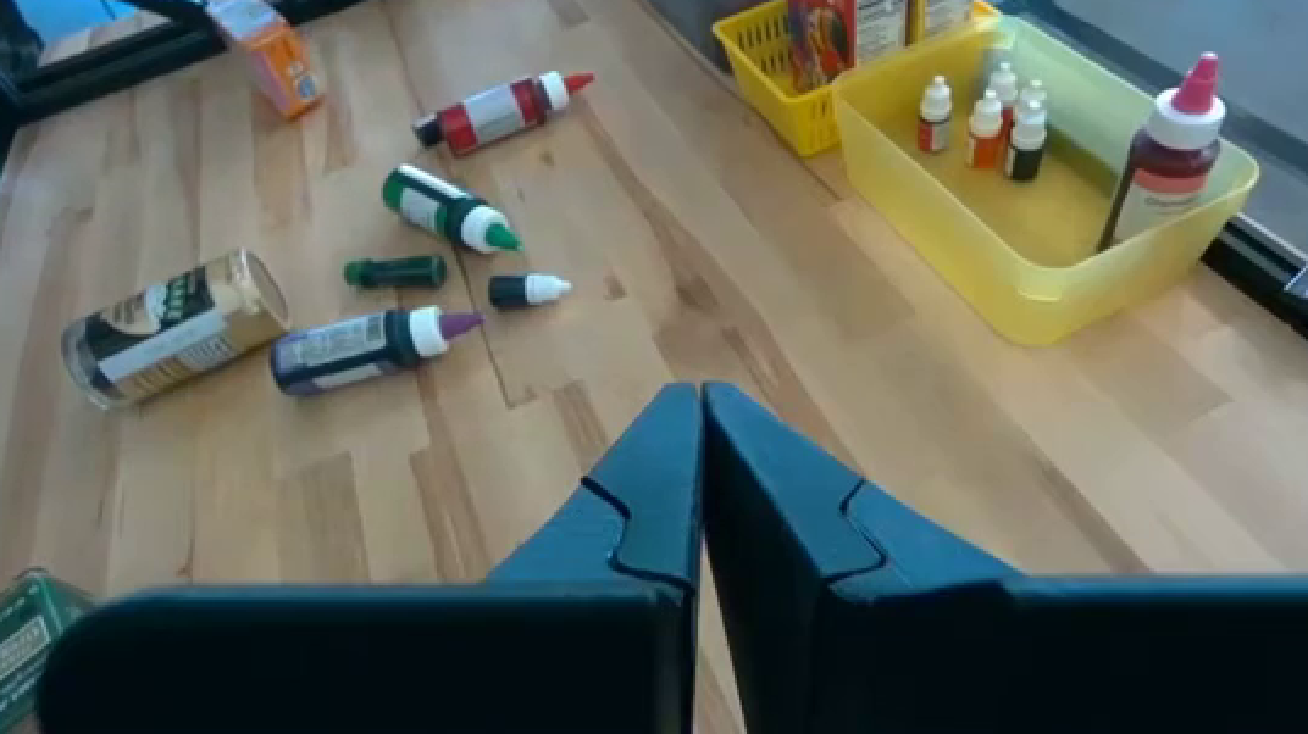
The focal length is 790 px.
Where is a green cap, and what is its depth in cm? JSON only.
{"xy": [423, 269], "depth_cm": 49.1}
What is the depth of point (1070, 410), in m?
0.36
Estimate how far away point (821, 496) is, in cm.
7.2
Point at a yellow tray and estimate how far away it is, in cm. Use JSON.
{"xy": [991, 259], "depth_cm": 36.7}
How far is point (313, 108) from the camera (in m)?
0.68
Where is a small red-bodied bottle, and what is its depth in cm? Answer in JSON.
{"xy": [1175, 147], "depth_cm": 34.8}
